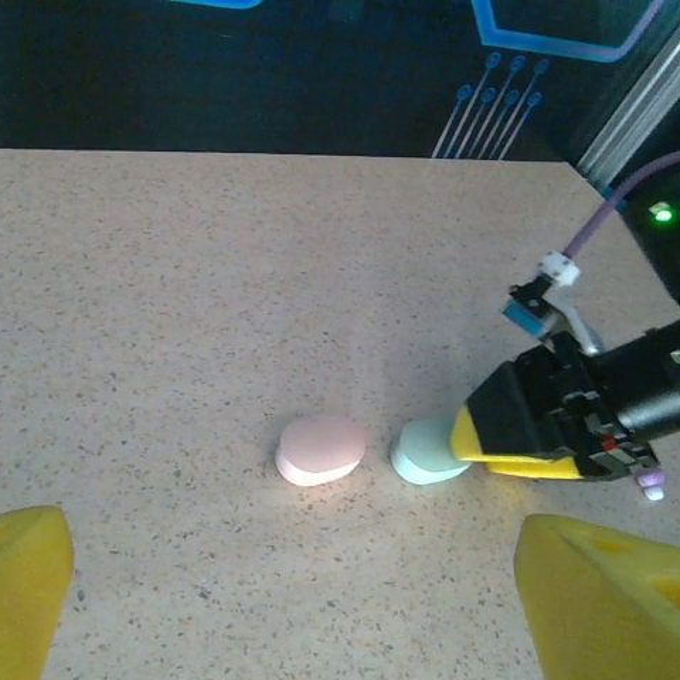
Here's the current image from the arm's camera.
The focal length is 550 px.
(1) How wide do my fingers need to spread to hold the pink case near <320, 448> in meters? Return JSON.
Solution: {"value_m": 0.058}
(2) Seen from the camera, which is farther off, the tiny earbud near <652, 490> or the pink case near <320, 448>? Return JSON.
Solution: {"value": "tiny earbud"}
